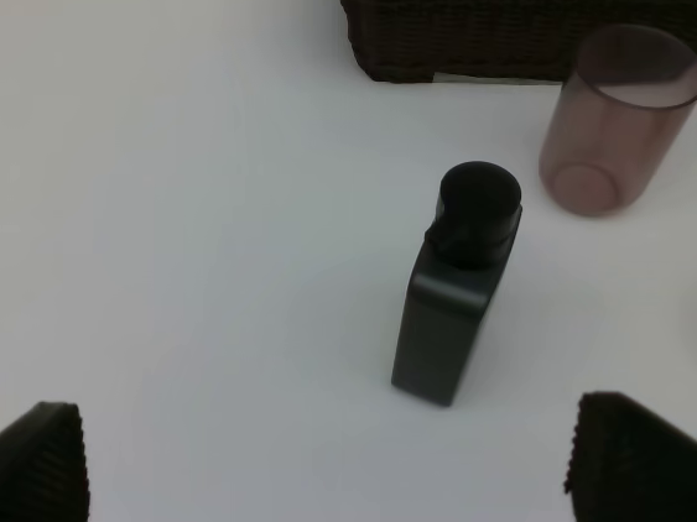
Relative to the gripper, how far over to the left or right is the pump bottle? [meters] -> 0.056m right
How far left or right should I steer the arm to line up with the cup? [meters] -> 0.153m right
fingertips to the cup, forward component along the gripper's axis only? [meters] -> 0.268m
